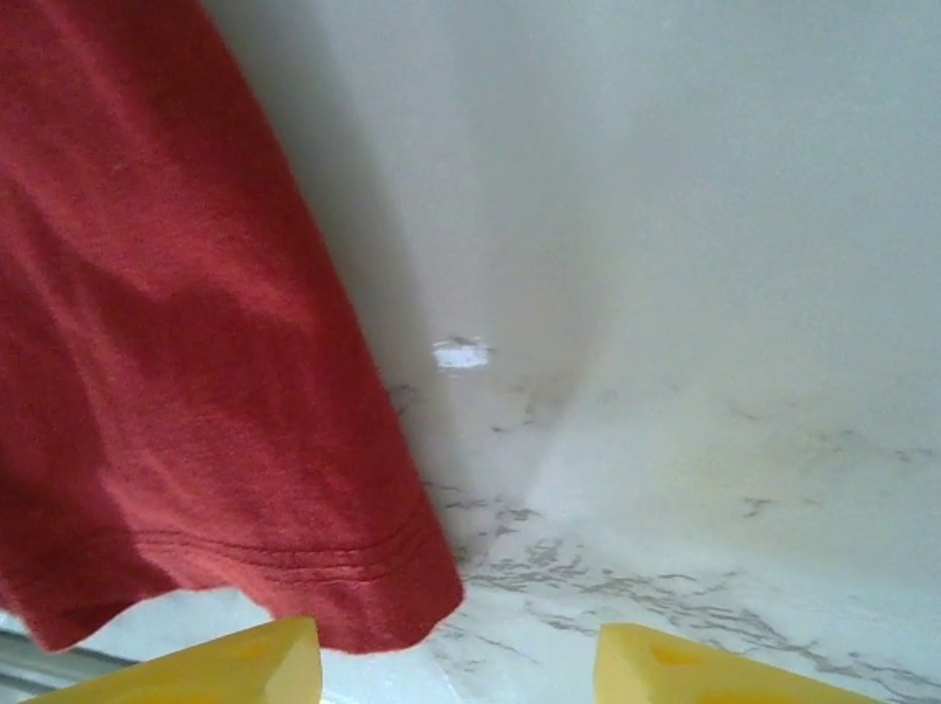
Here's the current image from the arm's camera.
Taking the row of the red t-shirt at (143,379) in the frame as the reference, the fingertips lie below it.
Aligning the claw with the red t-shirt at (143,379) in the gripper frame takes 2.2 inches to the left and 1.1 inches up.
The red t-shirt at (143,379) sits 2.9 inches from the gripper's fingertips.
